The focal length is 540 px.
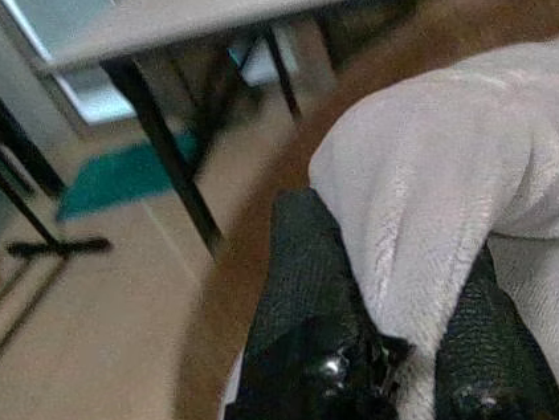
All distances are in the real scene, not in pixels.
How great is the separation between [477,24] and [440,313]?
0.379 meters

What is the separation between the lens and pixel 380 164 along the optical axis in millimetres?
70

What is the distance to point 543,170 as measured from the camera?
83mm

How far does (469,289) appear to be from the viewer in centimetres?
6.1

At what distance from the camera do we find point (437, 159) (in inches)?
2.71

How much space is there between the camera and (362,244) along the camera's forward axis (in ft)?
0.213

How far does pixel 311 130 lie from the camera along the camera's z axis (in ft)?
1.282

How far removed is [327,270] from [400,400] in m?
0.016

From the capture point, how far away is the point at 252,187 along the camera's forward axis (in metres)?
0.392

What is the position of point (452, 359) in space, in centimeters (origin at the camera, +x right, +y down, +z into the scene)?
(1.9, 1.6, 5.8)

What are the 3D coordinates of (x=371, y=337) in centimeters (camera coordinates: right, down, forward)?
(1.0, 1.4, 5.9)

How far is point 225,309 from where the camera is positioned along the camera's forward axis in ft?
1.186

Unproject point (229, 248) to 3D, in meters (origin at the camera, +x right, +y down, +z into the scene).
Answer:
(-0.033, 0.026, 0.377)

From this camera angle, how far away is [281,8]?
0.513 m

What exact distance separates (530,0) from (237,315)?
30.7 centimetres

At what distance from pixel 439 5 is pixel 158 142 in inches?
18.33
